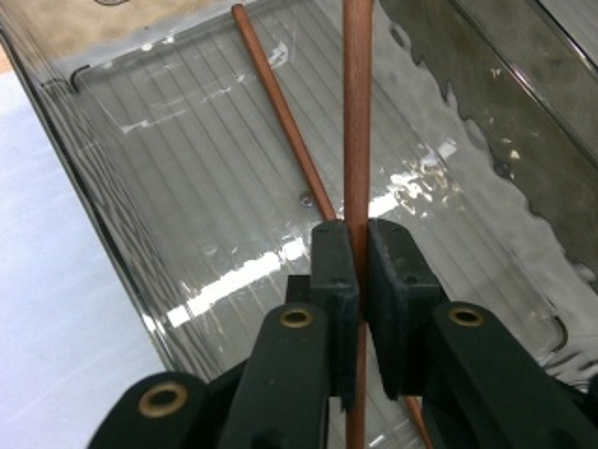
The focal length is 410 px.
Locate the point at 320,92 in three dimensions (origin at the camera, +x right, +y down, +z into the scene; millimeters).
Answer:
(12, -74, 228)

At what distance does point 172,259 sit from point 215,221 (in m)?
0.03

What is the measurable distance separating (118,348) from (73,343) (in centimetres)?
1.9

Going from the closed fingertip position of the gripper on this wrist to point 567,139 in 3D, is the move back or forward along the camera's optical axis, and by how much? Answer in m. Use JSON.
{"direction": "forward", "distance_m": 0.028}

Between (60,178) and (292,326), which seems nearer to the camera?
(292,326)

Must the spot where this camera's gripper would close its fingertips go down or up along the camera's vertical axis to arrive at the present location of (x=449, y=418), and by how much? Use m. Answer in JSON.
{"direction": "down", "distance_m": 0.024}

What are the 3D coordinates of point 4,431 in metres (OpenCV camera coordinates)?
(-0.119, 0.084, 0.170)

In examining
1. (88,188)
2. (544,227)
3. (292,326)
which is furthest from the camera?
(544,227)

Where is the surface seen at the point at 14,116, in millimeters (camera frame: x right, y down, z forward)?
(-147, -56, 217)

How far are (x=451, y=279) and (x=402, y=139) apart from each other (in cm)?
8.0

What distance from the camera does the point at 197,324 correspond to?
184mm

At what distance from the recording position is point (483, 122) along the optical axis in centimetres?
17.3

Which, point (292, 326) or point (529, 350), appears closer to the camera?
point (292, 326)

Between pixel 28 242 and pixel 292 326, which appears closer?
pixel 292 326

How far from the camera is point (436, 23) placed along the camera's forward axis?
171 millimetres

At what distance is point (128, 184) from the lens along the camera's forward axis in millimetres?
206

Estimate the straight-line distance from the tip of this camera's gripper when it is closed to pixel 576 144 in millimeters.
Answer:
94

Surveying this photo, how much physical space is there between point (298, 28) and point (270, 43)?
2.0 cm

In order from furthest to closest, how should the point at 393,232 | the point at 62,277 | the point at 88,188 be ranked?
the point at 62,277, the point at 88,188, the point at 393,232

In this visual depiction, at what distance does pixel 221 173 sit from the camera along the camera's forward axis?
21.0 centimetres

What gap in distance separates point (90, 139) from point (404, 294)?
0.558 ft

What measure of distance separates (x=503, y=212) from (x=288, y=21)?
0.17 m

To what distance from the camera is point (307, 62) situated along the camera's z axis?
23.5cm

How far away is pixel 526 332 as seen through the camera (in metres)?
0.19

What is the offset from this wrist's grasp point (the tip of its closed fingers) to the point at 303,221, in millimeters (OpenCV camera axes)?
(-14, -9, 90)

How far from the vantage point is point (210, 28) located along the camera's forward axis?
23.9cm

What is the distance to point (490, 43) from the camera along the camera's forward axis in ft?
0.50
